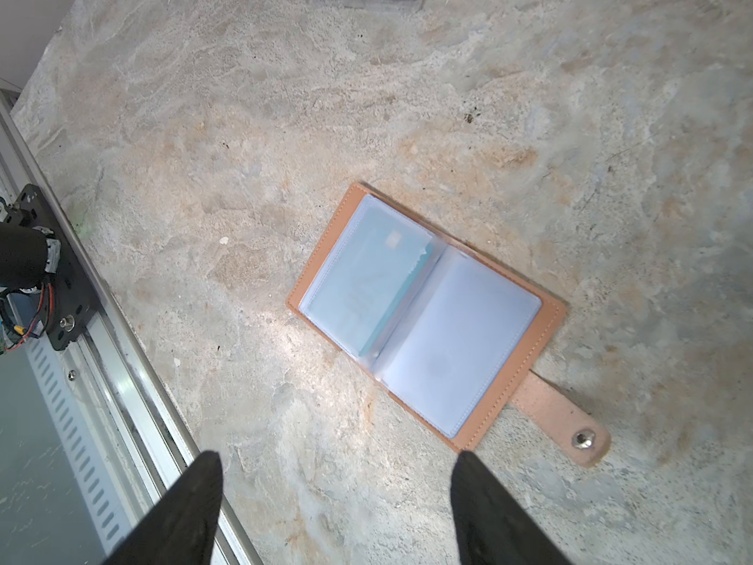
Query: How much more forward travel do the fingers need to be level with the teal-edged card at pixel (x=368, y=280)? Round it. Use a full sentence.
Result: For the fingertips to be even with the teal-edged card at pixel (x=368, y=280), the arm must advance 16 centimeters.
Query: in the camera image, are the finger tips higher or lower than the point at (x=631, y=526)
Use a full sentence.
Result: The finger tips are higher in the camera image.
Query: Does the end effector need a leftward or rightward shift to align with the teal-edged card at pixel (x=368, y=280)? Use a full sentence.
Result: With respect to the fingers, the teal-edged card at pixel (x=368, y=280) is located on the right.
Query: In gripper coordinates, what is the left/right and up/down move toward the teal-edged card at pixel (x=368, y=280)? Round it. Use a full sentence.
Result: In the tool frame, pointing the fingers straight at the teal-edged card at pixel (x=368, y=280) calls for a shift of 3 centimeters to the right and 4 centimeters down.
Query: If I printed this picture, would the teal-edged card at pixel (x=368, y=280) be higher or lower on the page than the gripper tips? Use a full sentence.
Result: In the picture, the teal-edged card at pixel (x=368, y=280) appears higher than the gripper tips.
